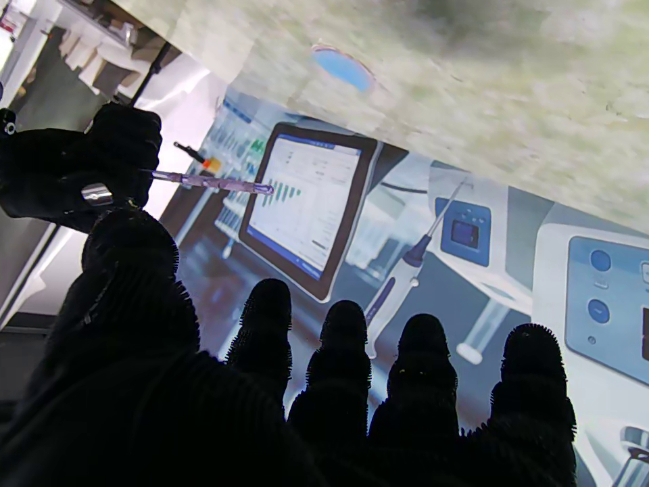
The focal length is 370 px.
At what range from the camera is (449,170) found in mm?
718

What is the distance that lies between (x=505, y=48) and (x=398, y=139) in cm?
39.6

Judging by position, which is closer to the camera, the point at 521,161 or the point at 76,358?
the point at 76,358

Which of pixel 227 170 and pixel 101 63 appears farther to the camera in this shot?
pixel 101 63

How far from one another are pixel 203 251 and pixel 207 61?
0.51 meters

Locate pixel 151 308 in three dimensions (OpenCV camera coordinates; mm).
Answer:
(-34, 13, 73)

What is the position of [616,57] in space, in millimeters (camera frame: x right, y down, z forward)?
(175, -111, 219)

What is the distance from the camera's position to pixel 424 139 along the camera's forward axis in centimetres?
58.3

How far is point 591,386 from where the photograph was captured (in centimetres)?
48.4

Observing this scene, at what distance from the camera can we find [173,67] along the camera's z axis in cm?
143.0

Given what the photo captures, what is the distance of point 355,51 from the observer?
15.33 inches

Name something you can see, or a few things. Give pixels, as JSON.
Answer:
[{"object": "glass rod", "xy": [210, 181]}]

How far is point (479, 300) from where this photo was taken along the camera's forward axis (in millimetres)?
610

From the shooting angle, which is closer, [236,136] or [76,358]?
[76,358]

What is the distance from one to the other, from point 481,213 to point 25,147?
0.63m

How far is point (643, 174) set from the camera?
34.1 cm

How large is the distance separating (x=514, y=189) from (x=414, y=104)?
0.959 feet

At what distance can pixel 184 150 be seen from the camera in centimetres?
124.1
